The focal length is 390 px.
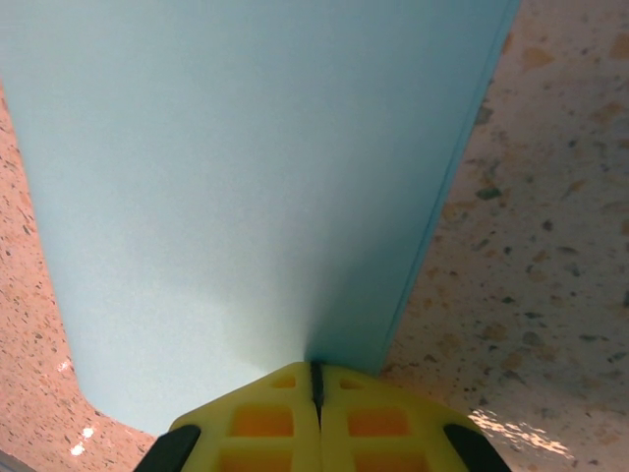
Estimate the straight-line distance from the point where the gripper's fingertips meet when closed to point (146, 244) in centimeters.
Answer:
5.5

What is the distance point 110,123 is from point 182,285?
0.041 m

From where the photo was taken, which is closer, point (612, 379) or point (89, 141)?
point (612, 379)

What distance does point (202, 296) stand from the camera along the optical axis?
9.6 cm

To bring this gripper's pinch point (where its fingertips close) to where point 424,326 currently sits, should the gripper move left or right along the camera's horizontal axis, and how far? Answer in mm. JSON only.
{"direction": "right", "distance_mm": 19}

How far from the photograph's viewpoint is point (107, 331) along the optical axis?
0.401 feet

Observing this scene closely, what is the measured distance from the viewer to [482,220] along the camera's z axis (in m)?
0.061

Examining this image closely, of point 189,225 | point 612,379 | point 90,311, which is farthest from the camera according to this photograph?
point 90,311

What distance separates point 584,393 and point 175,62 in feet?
0.310

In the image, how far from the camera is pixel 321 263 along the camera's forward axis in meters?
0.077

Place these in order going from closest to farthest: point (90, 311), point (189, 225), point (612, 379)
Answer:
1. point (612, 379)
2. point (189, 225)
3. point (90, 311)

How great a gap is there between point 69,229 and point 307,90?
0.082 m

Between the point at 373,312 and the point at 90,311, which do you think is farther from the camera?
the point at 90,311

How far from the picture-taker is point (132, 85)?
7.6cm

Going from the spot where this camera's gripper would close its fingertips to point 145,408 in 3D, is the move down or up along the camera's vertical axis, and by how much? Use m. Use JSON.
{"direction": "down", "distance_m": 0.026}

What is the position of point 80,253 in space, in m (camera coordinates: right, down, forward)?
(-0.067, 0.004, 0.108)

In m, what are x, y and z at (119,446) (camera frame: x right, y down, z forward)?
(-0.084, 0.089, 0.164)

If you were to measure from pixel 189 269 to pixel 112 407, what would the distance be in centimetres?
9.1

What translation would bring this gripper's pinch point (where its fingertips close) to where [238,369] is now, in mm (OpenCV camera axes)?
(-22, 0, 11)

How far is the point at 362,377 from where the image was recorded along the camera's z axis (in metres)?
0.081

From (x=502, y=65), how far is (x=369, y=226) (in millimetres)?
32

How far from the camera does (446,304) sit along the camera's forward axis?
7.0cm

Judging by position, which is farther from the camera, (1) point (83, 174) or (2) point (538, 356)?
(1) point (83, 174)

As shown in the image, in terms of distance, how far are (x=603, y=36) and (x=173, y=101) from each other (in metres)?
0.068

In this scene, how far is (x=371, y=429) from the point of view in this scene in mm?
71

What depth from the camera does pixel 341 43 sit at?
0.187ft

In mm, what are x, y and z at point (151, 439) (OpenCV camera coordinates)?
(-63, 77, 147)
